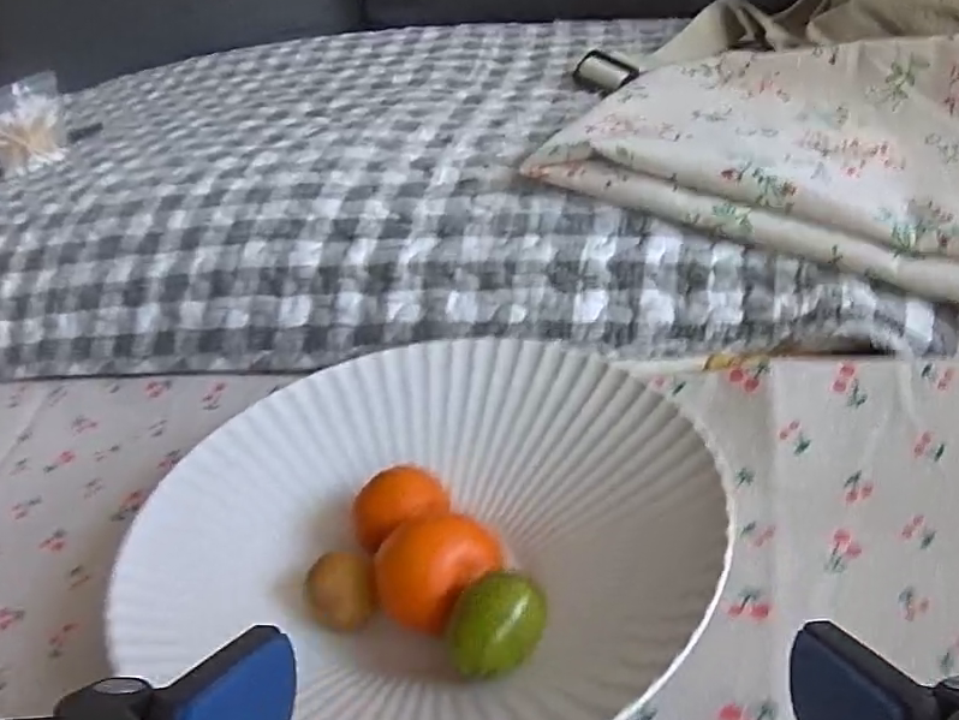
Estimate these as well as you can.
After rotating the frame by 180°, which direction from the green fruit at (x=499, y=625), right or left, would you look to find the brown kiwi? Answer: right
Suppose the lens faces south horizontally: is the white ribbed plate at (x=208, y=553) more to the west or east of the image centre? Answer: east
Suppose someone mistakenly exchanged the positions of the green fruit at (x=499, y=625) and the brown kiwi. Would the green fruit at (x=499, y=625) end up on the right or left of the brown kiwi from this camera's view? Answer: left
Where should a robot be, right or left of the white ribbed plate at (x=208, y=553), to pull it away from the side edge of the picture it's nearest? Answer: right
